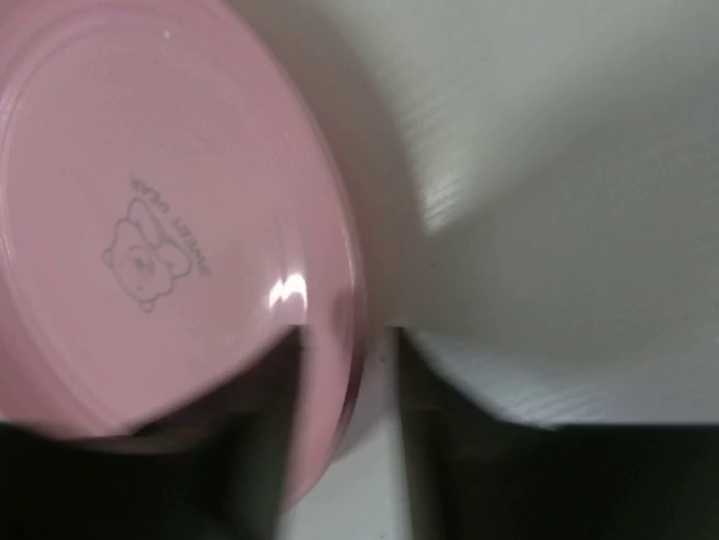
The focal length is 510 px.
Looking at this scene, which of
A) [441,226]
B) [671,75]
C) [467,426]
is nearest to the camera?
[467,426]

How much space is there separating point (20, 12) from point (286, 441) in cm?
16.8

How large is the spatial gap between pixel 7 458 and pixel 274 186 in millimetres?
128

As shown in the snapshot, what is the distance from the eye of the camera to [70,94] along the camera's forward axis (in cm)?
17.9

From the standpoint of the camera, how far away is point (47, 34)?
17.2 centimetres

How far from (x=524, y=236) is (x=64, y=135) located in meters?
0.17

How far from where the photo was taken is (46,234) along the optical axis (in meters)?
0.21

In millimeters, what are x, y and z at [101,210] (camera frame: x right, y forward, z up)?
(-96, 191, 22)

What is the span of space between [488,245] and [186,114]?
0.10 m

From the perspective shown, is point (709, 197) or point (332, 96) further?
point (332, 96)

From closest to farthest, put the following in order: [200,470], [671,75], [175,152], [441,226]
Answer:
[200,470]
[671,75]
[441,226]
[175,152]

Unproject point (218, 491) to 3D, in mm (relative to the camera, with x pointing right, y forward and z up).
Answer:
(-17, 60, -26)

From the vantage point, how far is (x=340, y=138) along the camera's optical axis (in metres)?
0.15

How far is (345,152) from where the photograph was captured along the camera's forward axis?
14.8cm

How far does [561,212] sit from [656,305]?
0.03m

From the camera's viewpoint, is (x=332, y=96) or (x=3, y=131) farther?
(x=3, y=131)

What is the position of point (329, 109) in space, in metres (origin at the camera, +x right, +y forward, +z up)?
(-0.009, 0.146, 0.046)

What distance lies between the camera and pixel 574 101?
4.74 inches

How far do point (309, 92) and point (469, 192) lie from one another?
0.179ft

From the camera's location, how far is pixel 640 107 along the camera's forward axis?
0.378ft

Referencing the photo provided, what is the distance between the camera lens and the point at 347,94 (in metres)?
0.14

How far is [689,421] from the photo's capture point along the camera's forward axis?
0.13 m
